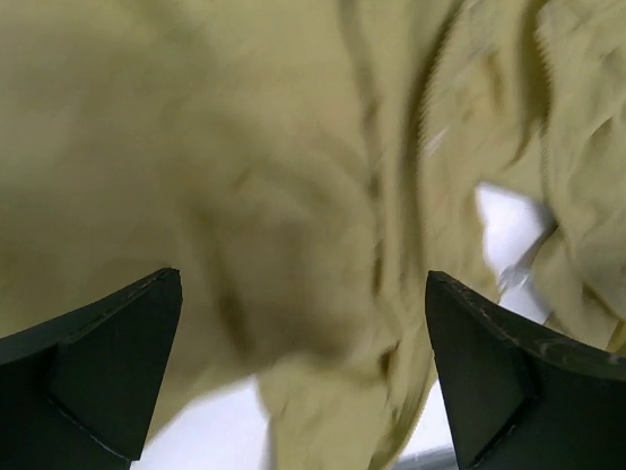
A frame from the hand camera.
**Question:** I need to know: is the point at 532,190 nearer the camera than the ribbed strip at 422,102 is? True or false?
**Answer:** False.

**Question:** please estimate depth for the point at 50,295
Give it in inches.
**Answer:** 7.6

**Question:** What depth would a depth sensor at the camera report for the point at 426,394 (inches)?
**Answer:** 12.8

**Question:** Between the point at 429,24 and the point at 324,437, which is further from where the shot was taken?
**Answer:** point at 324,437

**Question:** Camera distance of the point at 327,441 (inches)?
**Answer:** 11.1

**Question:** How far is the point at 270,49 from me, looking through this camera (inches)?
**Answer:** 7.5

**Question:** Measure how far the point at 532,190 and the ribbed strip at 422,102 are from each other. Give it in inches.
**Answer:** 4.6

**Question:** The point at 327,441 from the point at 429,24, distance (inches)?
**Answer:** 9.7

